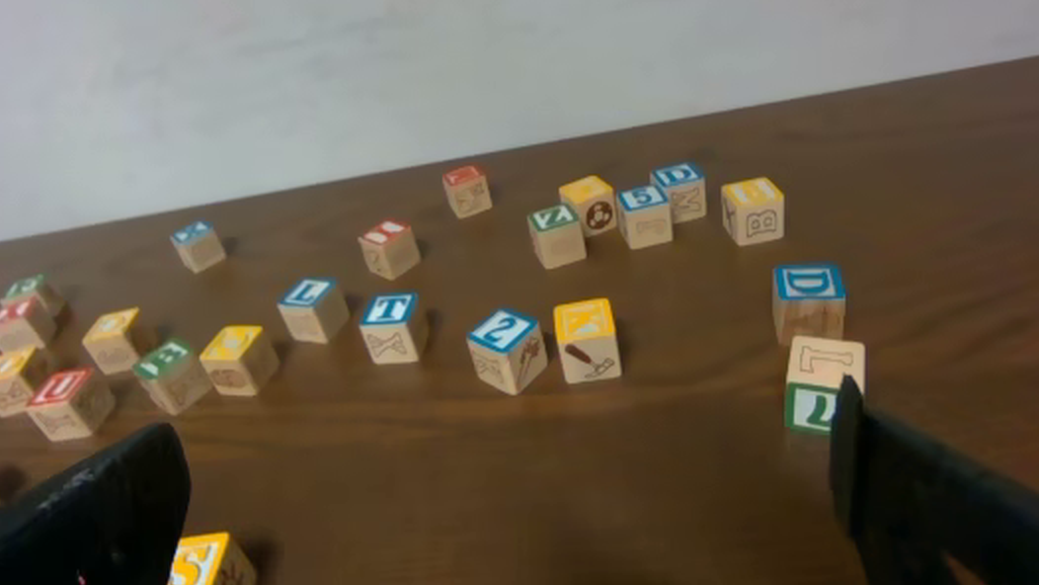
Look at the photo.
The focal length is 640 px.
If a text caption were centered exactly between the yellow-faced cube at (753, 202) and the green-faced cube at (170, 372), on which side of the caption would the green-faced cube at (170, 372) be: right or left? left
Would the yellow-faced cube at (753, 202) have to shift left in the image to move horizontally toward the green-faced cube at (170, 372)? yes
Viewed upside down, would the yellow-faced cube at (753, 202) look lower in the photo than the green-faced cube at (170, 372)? yes
